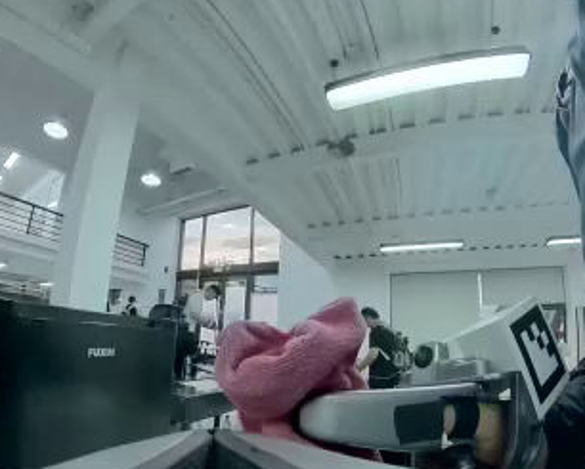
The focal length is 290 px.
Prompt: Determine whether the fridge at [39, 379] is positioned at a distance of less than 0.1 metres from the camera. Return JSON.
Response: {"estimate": false}

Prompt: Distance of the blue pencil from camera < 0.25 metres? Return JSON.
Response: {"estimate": null}

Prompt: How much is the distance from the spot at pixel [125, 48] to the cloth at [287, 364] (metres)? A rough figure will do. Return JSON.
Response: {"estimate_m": 2.2}

